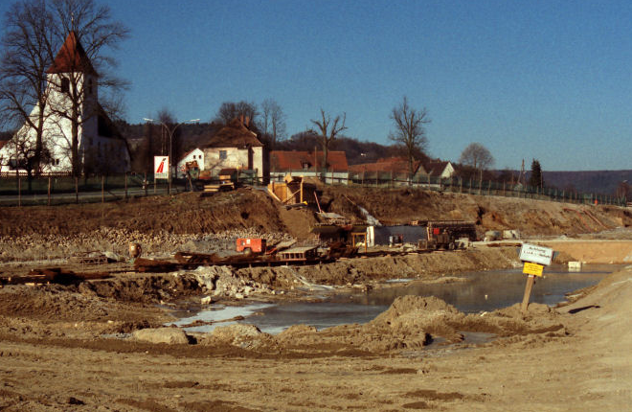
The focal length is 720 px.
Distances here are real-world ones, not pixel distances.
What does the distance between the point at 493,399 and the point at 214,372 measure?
5358 mm

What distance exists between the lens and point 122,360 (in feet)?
49.1

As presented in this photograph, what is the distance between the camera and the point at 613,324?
17.3 m

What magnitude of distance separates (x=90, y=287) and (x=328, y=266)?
14202 mm

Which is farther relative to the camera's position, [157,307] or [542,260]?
[157,307]

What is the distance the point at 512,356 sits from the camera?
577 inches

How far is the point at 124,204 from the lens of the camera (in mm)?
48035

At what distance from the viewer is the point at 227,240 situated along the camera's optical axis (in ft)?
147

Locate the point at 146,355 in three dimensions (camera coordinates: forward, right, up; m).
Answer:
(15.66, -3.71, -3.27)

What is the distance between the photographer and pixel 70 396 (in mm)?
11790

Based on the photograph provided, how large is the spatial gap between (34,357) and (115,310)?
834 centimetres

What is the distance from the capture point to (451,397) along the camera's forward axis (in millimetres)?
11532

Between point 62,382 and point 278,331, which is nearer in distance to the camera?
point 62,382

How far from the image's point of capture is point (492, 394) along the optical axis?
1162 cm

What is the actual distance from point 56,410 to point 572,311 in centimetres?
1619

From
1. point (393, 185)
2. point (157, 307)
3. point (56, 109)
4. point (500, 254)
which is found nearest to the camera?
point (157, 307)

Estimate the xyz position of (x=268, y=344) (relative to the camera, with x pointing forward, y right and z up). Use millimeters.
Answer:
(17195, -1133, -3305)

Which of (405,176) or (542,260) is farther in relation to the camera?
(405,176)

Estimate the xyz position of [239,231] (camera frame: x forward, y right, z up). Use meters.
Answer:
(47.60, -5.05, -1.68)

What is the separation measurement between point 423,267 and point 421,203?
26696 mm

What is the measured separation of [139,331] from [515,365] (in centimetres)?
937

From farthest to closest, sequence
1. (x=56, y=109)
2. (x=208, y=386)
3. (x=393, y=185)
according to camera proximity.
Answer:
(x=393, y=185) → (x=56, y=109) → (x=208, y=386)

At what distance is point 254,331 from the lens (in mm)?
18169
